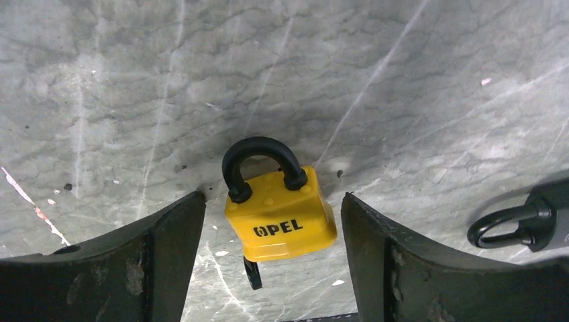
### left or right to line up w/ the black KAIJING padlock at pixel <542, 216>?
The answer is right.

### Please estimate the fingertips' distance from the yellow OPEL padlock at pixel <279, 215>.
0.8 inches away.

